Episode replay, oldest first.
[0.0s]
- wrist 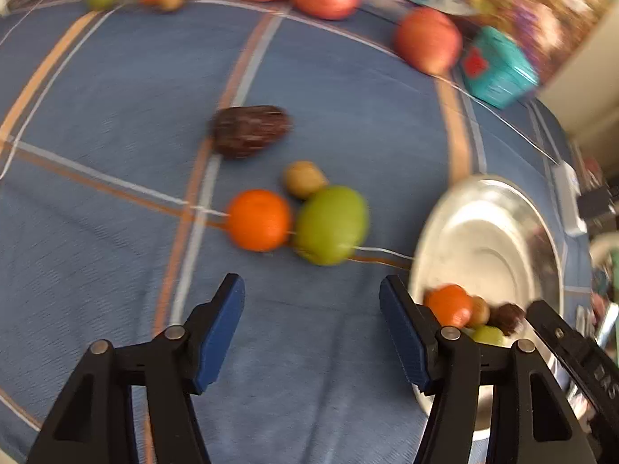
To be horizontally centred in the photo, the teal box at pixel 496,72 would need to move left.
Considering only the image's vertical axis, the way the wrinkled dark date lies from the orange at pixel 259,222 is up.
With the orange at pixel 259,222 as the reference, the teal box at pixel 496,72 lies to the right in the picture.
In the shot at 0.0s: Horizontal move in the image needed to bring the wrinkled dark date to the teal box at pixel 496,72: right.
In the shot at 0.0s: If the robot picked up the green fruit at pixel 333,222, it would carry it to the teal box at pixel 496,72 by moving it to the right in the frame.
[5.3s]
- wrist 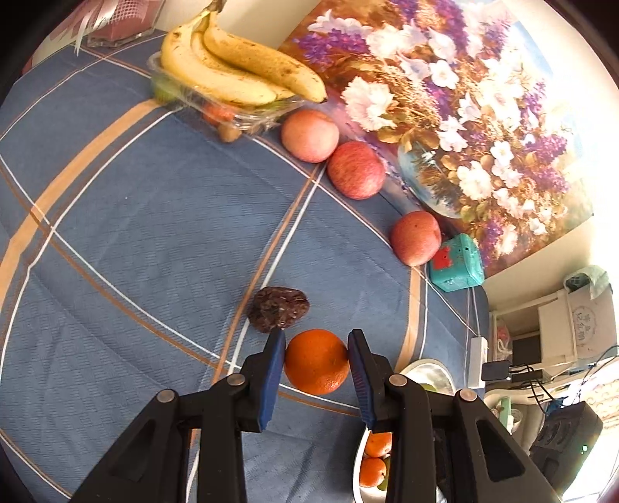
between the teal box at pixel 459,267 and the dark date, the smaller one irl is the dark date.
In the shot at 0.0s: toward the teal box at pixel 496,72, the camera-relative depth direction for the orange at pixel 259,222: farther
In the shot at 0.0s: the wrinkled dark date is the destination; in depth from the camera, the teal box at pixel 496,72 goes closer
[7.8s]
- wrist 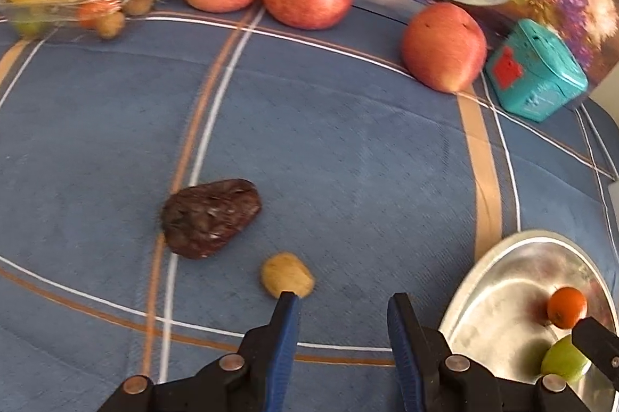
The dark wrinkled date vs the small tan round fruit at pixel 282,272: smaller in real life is the small tan round fruit.
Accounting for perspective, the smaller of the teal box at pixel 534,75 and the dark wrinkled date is the dark wrinkled date.
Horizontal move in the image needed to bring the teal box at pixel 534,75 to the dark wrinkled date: left.
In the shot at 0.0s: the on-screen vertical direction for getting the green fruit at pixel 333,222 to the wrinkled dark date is up
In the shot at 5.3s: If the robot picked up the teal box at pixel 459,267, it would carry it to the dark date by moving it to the left in the frame.
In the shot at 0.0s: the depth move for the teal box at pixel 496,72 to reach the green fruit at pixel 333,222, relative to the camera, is closer
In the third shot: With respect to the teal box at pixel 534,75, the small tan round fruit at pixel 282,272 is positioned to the left in the frame.
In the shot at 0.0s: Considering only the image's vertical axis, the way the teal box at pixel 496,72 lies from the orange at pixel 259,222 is up.
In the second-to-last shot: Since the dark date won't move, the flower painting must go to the left in the image to meet it.
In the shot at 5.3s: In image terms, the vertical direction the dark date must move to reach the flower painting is up.
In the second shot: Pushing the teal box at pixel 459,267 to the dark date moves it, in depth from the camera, closer
